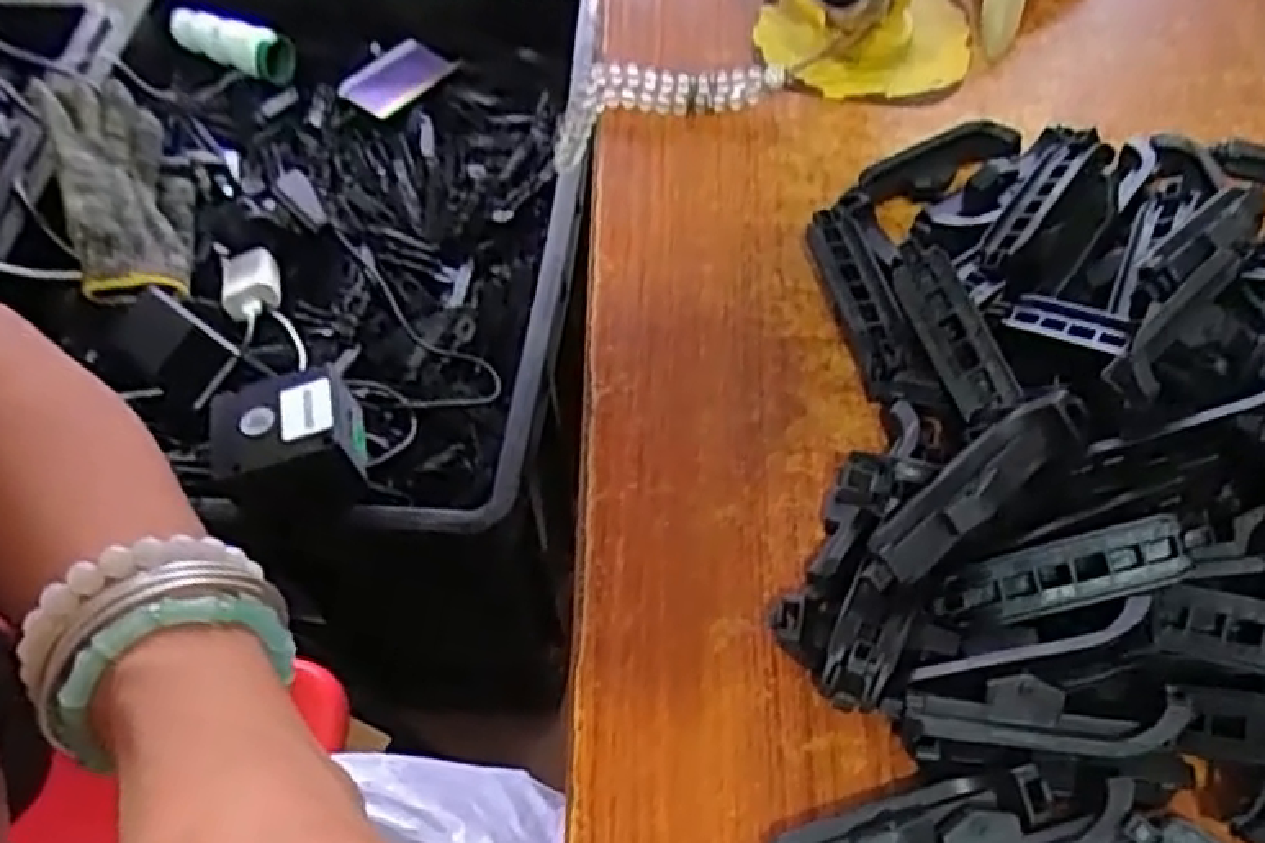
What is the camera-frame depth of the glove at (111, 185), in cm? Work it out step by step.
Edges: (79, 75), (140, 289)
True size across the view ~ 17.1 cm
Size in the image = sqrt((140 - 79)**2 + (289 - 75)**2) = 223 px
Focal length ~ 1030 px
Distance from the camera = focal length * true size / size in the image = 1030 * 17.1 / 223 = 79.0 cm
